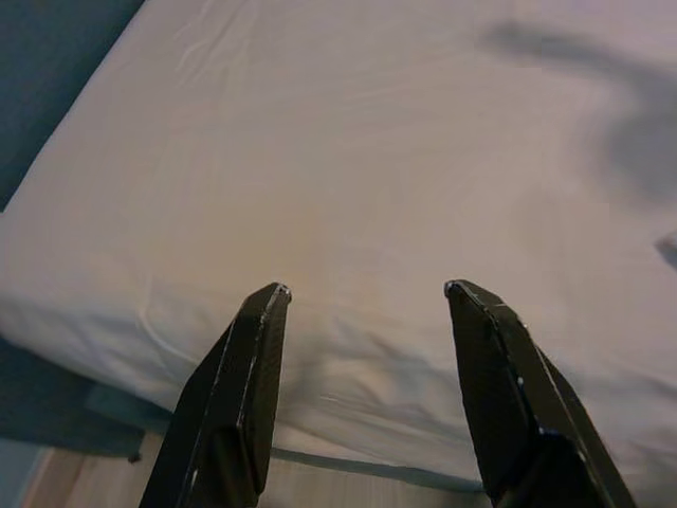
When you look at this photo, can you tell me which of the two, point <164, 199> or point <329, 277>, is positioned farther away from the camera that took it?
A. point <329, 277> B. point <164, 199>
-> B.
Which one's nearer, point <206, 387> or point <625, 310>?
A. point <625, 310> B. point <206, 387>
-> B.
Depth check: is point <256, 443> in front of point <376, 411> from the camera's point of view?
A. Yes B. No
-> A.
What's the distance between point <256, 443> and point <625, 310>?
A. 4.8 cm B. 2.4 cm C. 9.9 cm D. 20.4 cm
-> D.
